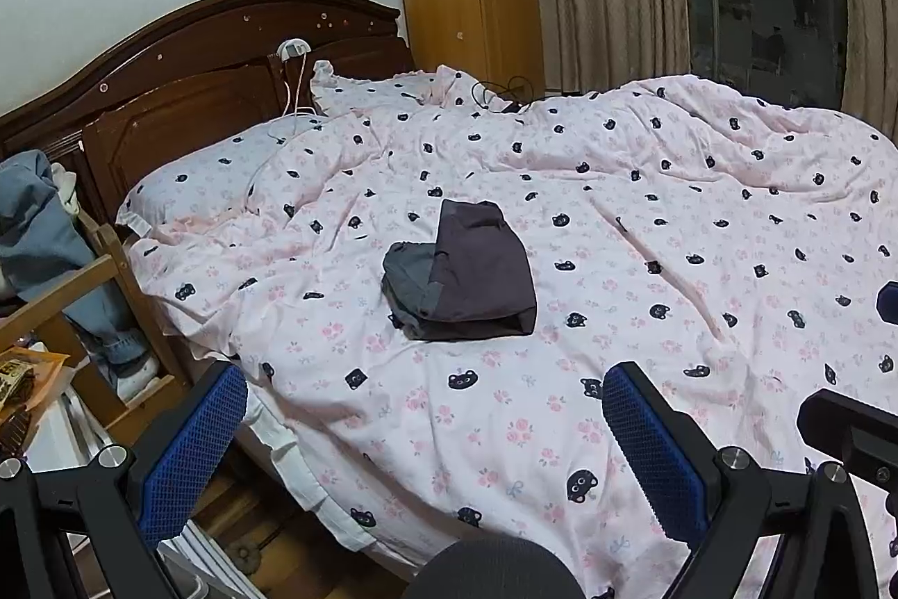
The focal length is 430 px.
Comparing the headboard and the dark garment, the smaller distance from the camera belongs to the dark garment.
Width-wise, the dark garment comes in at 19.6 centimetres.
